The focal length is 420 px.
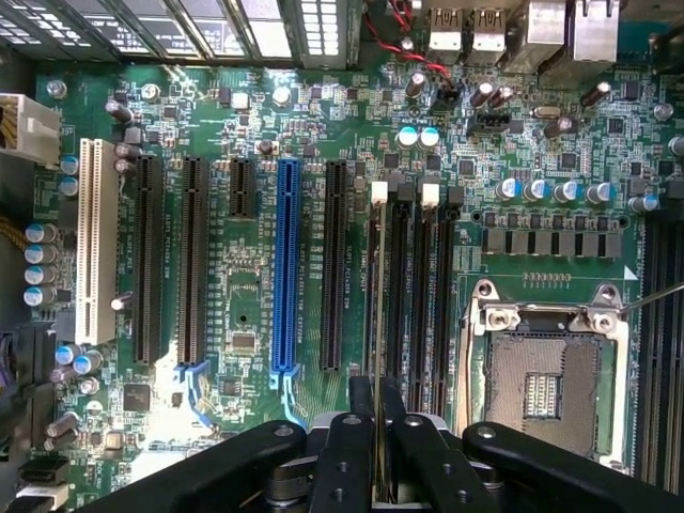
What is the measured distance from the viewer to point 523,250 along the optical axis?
0.18m

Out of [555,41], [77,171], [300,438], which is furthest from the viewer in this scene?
[77,171]

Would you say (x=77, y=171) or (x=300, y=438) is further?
(x=77, y=171)

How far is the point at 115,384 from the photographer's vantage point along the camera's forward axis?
18.9 cm

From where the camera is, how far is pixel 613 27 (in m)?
0.16

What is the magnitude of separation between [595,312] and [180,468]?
0.583 ft

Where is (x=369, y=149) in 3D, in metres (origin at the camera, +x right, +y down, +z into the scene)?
(0.013, -0.050, 0.188)

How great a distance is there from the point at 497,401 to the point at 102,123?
0.22 metres

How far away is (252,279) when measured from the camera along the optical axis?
18.9cm

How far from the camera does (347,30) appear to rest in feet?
0.51

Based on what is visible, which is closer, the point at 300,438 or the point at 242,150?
the point at 300,438

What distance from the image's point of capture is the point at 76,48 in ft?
0.57

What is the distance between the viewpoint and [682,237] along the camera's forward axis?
0.608 ft

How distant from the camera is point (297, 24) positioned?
15.0 centimetres

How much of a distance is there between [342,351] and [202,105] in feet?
0.42

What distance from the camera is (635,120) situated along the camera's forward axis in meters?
0.19

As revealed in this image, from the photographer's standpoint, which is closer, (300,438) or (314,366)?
(300,438)

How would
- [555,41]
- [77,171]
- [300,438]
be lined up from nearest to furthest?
[300,438] < [555,41] < [77,171]

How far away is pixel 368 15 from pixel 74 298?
176mm

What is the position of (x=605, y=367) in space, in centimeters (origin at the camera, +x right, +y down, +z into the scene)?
(12.0, 4.8, 18.9)

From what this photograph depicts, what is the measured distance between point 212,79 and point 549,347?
193 mm

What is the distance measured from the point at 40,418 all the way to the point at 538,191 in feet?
0.77

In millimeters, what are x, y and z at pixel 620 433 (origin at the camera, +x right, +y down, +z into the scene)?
(127, 78, 189)
